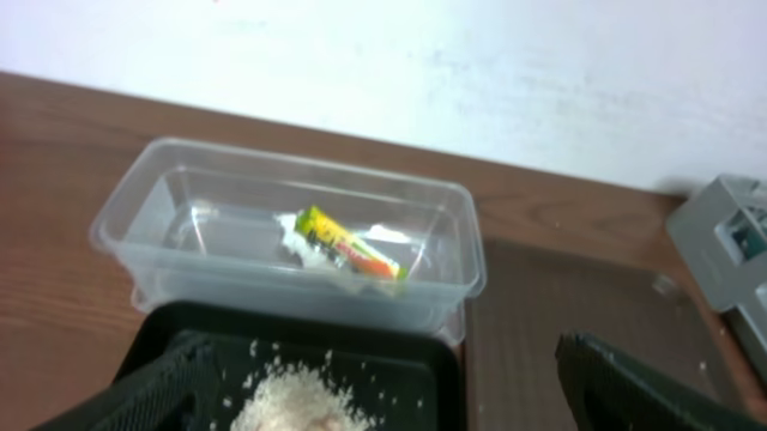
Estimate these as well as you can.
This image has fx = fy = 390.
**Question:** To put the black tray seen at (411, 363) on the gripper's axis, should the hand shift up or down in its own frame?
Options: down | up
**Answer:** down

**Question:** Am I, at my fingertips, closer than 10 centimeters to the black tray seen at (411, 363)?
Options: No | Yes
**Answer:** No

